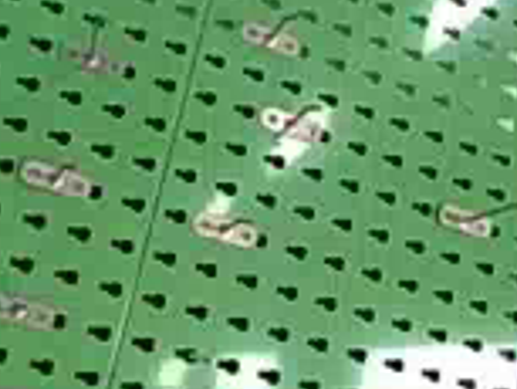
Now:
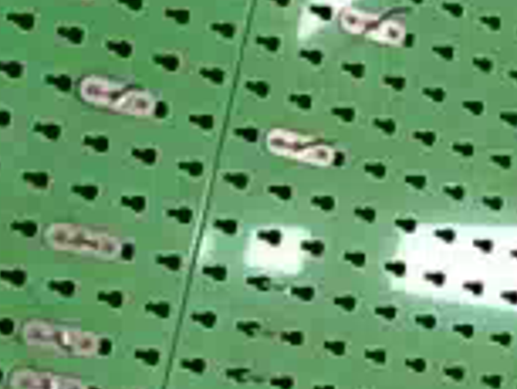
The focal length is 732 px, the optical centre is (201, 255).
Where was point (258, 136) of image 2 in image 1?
[186, 219]
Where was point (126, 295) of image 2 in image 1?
[57, 364]
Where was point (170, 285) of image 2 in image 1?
[100, 355]
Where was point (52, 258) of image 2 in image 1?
out of view
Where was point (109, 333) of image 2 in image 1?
out of view
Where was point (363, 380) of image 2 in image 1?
out of view
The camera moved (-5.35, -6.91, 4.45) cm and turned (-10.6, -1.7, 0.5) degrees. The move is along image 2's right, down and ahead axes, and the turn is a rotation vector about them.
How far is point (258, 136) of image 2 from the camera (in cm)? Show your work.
Match in image 1: (186, 219)
Lens distortion: small
Without the rotation = (186, 219) rotated by (10.6, 1.7, -0.5) degrees = (207, 80)
Shift in y = 80 - 136 = -56 px
Pixels from centre = 80 - 255 = -175 px
Depth = (focal length · move down - pixels from centre · move ahead) / shift = (732 · (-6.91) - (-175) · 4.45) / (-56) = (-5058.12 - (-778.75)) / (-56) = -4279.37 / (-56) = 76.4 cm
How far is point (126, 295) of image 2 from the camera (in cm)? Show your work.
Match in image 1: (57, 364)
Lens distortion: small
Without the rotation = (57, 364) rotated by (10.6, 1.7, -0.5) degrees = (81, 229)
Shift in y = 229 - 295 = -66 px
Pixels from centre = 229 - 255 = -26 px
Depth = (focal length · move down - pixels from centre · move ahead) / shift = (732 · (-6.91) - (-26) · 4.45) / (-66) = (-5058.12 - (-115.7)) / (-66) = -4942.42 / (-66) = 74.9 cm
